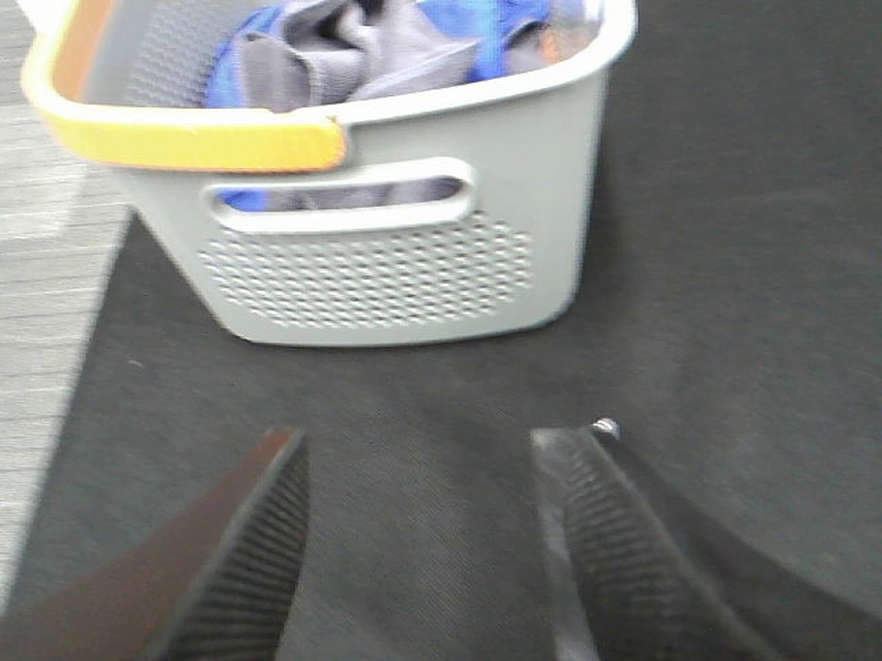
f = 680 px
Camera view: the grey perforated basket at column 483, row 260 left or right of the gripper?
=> Right
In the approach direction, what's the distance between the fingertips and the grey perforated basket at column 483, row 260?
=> 23.0 cm
